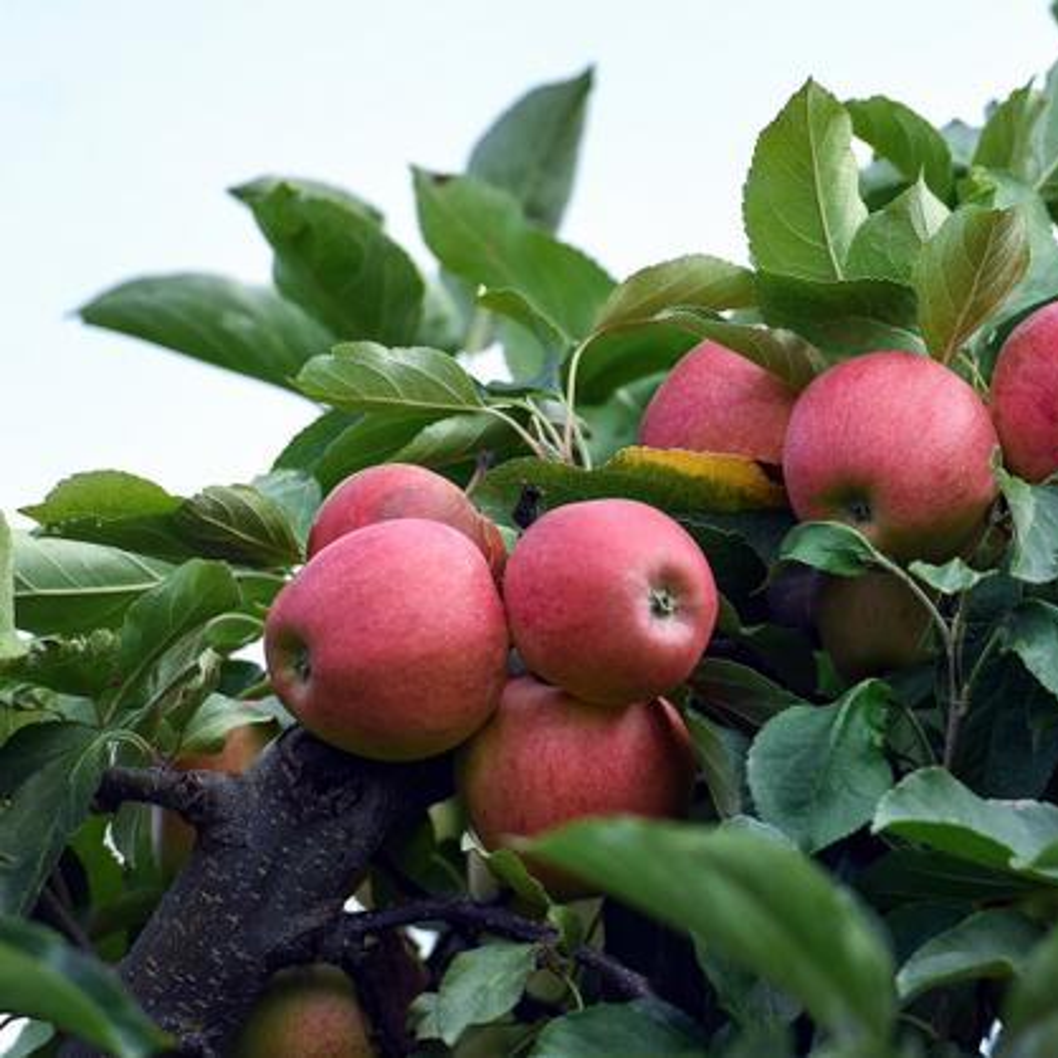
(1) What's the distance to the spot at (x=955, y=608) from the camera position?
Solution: 117.4 cm
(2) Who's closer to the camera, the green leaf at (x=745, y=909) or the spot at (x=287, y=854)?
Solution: the green leaf at (x=745, y=909)
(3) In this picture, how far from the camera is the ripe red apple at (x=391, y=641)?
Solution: 110.5 cm
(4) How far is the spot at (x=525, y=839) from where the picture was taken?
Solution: 112.2 cm
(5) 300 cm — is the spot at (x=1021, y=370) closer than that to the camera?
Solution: yes
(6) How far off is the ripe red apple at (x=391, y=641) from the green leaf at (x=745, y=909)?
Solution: 33.1 cm
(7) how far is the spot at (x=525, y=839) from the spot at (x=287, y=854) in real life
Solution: 8.1 cm
